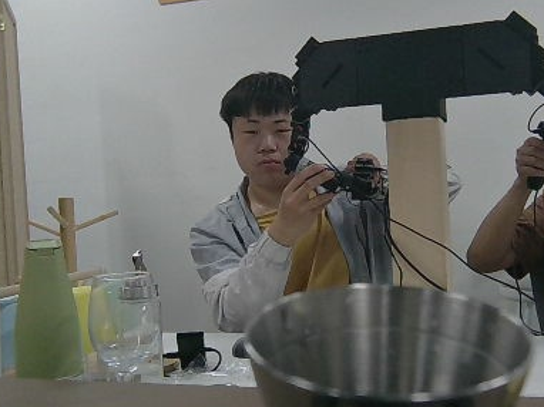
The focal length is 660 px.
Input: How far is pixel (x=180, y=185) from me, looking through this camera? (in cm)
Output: around 267.2 centimetres
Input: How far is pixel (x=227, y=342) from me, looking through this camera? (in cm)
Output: around 124.5 centimetres
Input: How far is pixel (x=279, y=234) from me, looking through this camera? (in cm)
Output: around 127.6 centimetres
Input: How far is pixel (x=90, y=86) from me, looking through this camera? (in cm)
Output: around 279.7 centimetres
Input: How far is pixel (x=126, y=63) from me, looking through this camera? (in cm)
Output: around 273.9 centimetres
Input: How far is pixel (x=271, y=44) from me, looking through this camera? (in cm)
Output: around 253.3 centimetres
